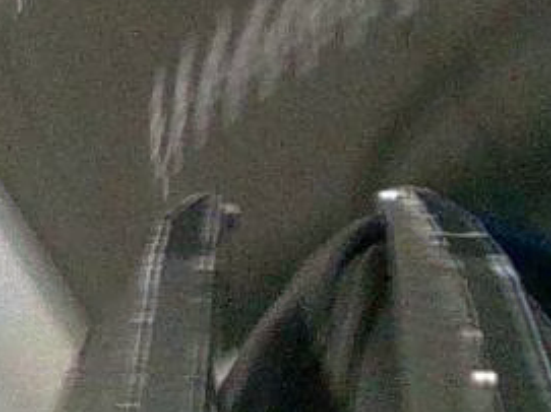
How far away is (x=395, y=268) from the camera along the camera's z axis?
0.093 metres

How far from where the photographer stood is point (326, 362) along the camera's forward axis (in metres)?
0.106

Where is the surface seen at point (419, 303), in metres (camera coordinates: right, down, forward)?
(0.014, 0.010, 0.085)

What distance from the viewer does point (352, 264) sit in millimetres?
110

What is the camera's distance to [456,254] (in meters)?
0.088

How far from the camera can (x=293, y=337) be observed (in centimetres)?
11.3

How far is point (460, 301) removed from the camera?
82mm

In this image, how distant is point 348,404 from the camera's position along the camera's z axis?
10.0 cm

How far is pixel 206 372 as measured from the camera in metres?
0.076

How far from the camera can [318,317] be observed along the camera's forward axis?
4.38 inches

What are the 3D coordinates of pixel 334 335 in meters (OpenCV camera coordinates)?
(0.007, 0.016, 0.108)
